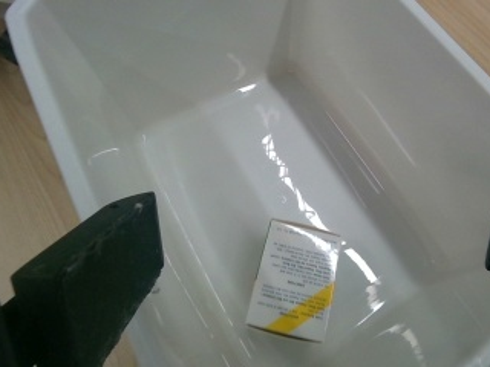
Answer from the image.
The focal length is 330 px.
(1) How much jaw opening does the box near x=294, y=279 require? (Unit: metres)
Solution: 0.045 metres
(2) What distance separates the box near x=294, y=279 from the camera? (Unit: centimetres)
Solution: 19.0 centimetres
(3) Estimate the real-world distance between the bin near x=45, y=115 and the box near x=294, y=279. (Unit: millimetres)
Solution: 143 millimetres
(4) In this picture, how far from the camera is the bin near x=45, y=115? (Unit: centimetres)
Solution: 13.7 centimetres
